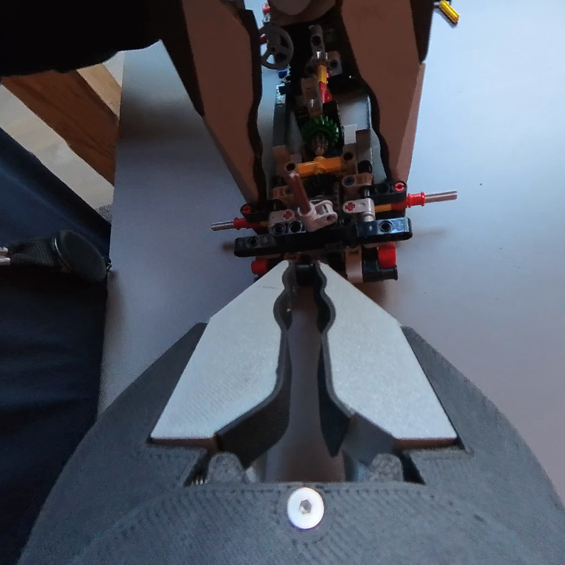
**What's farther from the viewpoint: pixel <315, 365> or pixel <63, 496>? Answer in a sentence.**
Pixel <315, 365> is more distant.

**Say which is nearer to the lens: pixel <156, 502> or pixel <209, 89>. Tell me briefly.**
Pixel <156, 502>, I think.

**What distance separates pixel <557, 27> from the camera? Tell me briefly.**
Roughly 196 mm.

